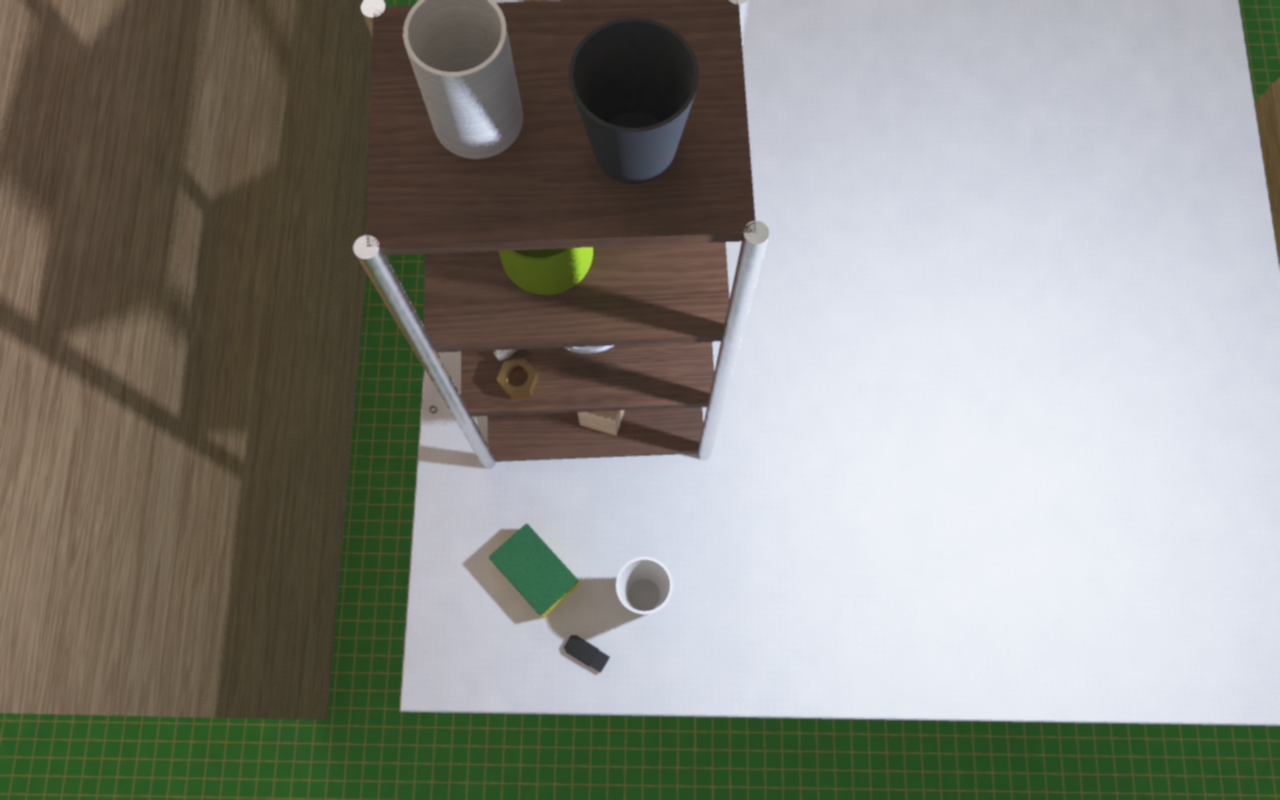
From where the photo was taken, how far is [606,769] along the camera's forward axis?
7.419 feet

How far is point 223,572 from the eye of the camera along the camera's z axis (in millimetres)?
1711

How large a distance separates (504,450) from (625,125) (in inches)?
27.67

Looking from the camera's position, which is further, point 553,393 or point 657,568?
point 657,568

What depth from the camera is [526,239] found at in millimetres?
818

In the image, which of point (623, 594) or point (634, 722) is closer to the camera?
point (623, 594)

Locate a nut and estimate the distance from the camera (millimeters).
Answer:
(515, 367), 1248 millimeters

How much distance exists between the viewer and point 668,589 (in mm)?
1340

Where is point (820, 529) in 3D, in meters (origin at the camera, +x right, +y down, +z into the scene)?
(0.232, 0.166, 1.454)

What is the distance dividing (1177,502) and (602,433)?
75.0 centimetres

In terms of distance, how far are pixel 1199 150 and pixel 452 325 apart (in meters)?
1.155

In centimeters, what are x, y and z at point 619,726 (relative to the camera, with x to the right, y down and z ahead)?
(-4.1, 66.0, 228.4)

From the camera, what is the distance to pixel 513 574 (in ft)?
4.588

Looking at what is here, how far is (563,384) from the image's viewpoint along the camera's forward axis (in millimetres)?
1257

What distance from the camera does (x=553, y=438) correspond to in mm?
1471

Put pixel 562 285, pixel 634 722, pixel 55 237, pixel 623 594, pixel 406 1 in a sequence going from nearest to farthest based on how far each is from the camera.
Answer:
pixel 562 285, pixel 55 237, pixel 623 594, pixel 634 722, pixel 406 1

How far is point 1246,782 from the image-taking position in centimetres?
225.5

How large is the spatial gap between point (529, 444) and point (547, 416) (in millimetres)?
44
